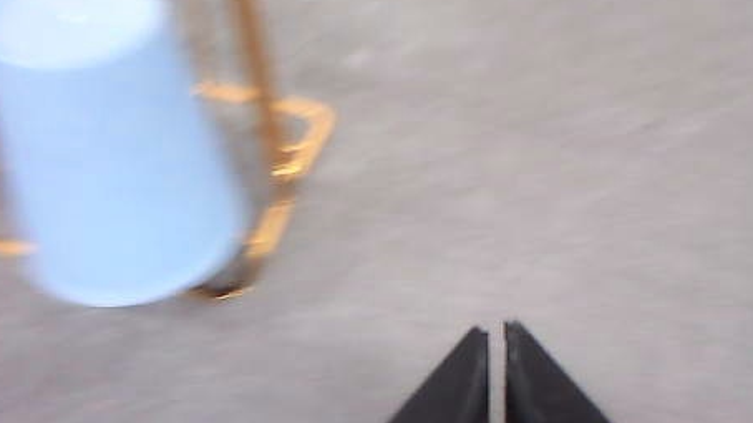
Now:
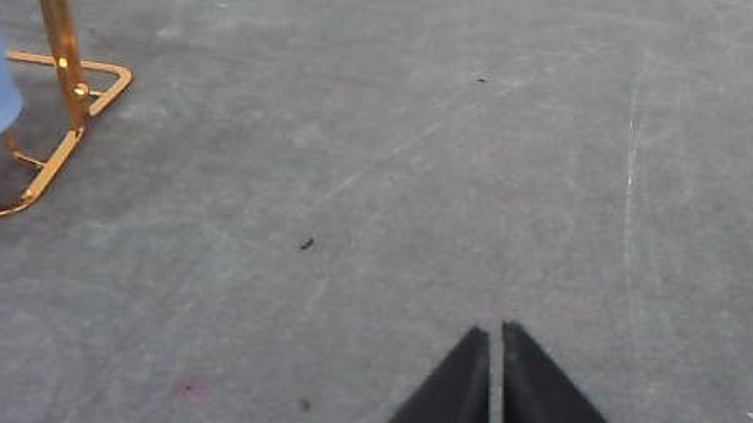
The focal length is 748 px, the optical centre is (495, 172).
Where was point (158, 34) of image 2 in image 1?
[349, 61]
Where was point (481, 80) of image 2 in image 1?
[650, 125]
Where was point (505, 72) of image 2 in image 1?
[678, 114]
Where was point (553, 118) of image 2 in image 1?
[723, 185]
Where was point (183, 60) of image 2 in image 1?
[371, 98]
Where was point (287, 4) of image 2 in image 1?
[466, 13]
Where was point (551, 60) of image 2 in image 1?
[730, 96]
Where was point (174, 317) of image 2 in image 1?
out of view
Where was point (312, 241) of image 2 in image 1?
hidden
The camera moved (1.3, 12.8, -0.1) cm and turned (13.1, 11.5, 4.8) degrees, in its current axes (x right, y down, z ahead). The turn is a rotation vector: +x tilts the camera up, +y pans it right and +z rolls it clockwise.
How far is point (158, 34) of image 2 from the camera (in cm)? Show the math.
In image 1: (349, 61)
Lens distortion: small
Corrected for the turn = (349, 61) rotated by (-13.1, -11.5, -4.8) degrees = (183, 252)
Disparity in y = 252 - 34 = 218 px
Pixels from centre = 252 - 172 = 80 px
Depth = (focal length * move down - pixels from centre * move ahead) / disparity = (748 * 12.8 - 80 * (-0.1)) / 218 = (9574.4 - (-8)) / 218 = 9582.4 / 218 = 44.0 cm
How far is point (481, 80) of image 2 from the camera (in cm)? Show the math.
In image 1: (650, 125)
Lens distortion: small
Corrected for the turn = (650, 125) rotated by (-13.1, -11.5, -4.8) degrees = (501, 290)
Disparity in y = 290 - 80 = 210 px
Pixels from centre = 290 - 172 = 118 px
Depth = (focal length * move down - pixels from centre * move ahead) / disparity = (748 * 12.8 - 118 * (-0.1)) / 210 = (9574.4 - (-11.8)) / 210 = 9586.2 / 210 = 45.6 cm
